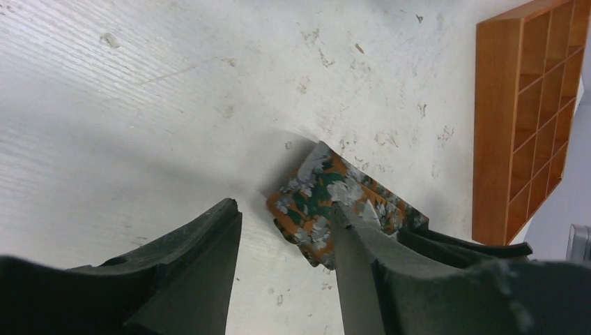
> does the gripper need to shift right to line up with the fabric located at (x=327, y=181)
Yes.
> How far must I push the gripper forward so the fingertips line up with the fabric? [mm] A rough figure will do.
Still 49 mm.
